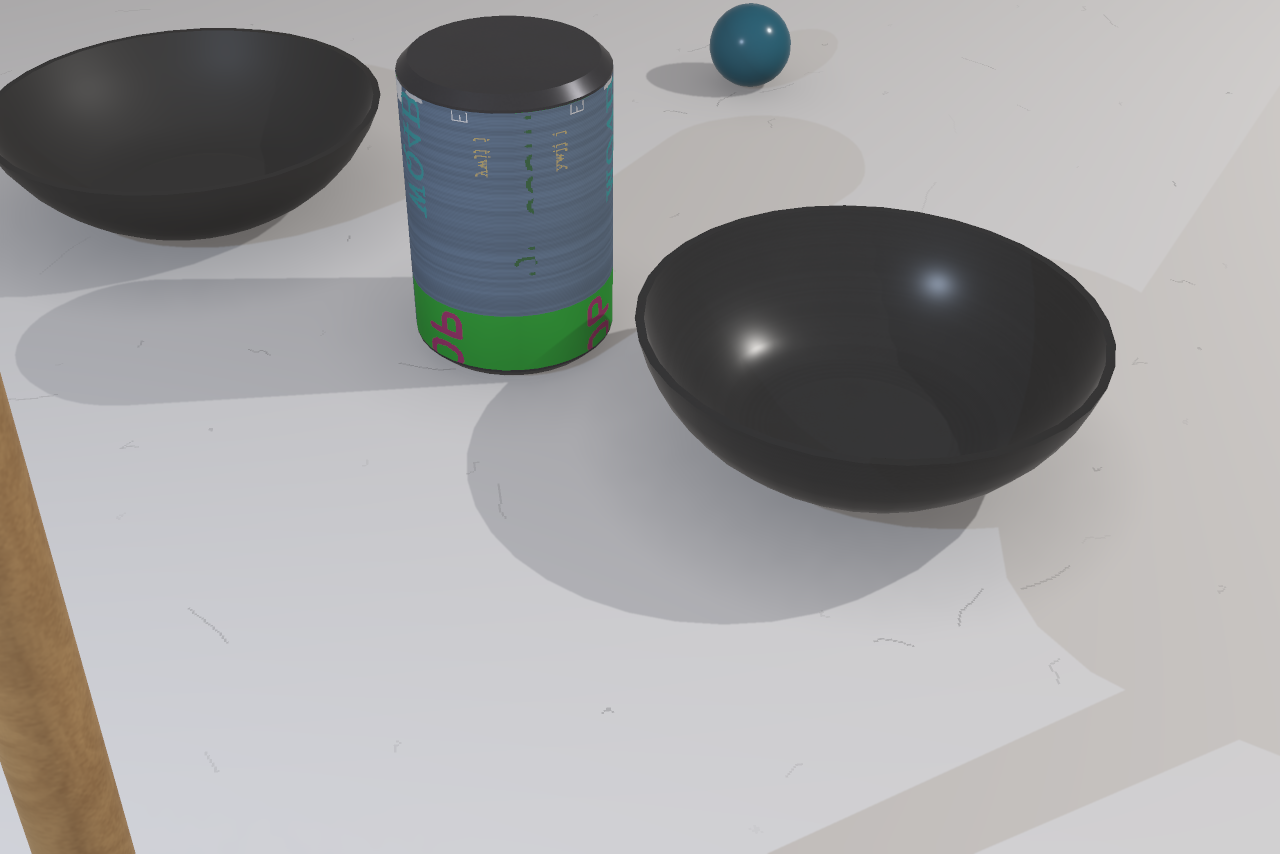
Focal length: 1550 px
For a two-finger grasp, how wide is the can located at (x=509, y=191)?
Maybe 0.071 metres.
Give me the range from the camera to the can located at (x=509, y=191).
Somewhere near 0.516 metres.
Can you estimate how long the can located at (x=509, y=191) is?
Approximately 0.126 metres.
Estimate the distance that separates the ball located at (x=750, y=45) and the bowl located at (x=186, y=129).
~0.265 metres
